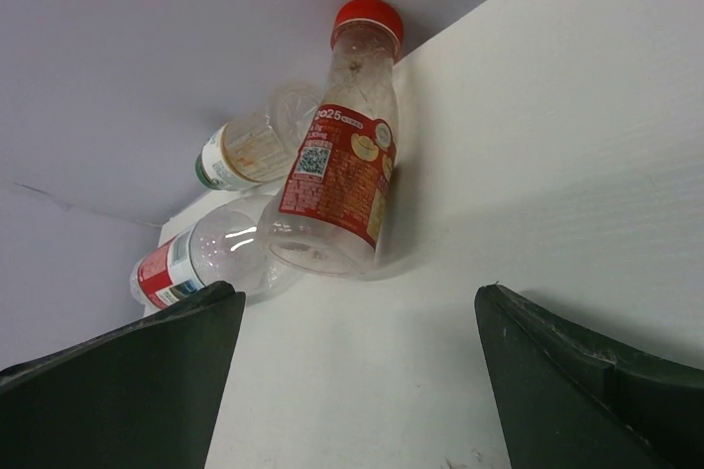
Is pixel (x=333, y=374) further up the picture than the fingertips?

no

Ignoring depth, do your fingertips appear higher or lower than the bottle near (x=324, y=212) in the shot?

lower

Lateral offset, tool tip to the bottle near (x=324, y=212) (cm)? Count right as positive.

-1.4

